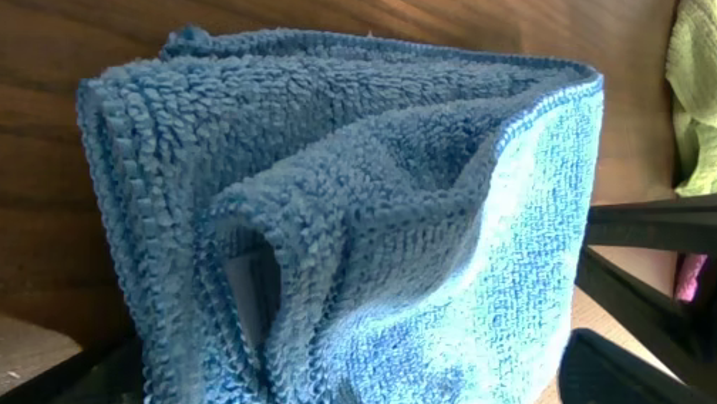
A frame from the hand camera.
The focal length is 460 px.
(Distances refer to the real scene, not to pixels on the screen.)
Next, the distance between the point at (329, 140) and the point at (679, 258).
49.7 cm.

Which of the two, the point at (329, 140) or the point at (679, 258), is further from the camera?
The point at (679, 258).

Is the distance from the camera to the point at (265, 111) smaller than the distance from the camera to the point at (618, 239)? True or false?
True.

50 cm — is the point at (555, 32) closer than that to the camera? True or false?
True.

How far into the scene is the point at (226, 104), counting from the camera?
8.0 cm.

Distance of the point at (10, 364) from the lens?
8.3 cm.

